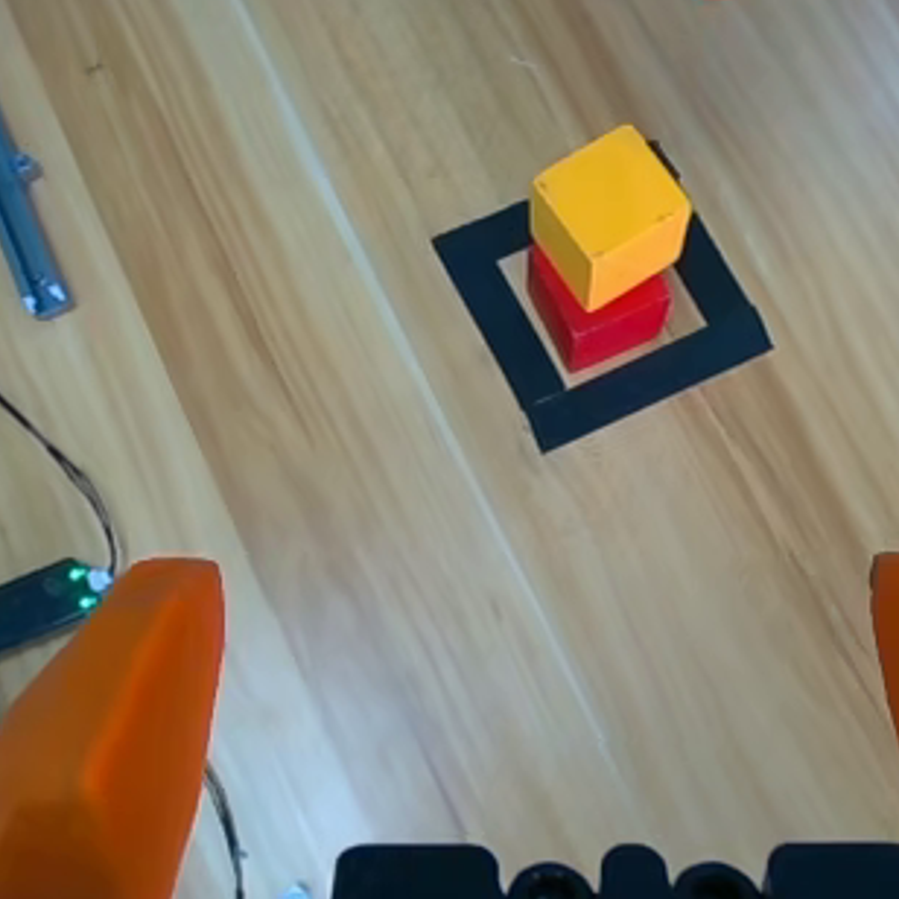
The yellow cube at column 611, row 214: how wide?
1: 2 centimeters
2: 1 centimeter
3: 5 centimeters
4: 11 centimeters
3
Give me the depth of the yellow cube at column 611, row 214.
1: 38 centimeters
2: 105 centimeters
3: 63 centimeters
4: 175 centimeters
1
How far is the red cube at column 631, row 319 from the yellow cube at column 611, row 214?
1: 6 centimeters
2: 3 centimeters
1
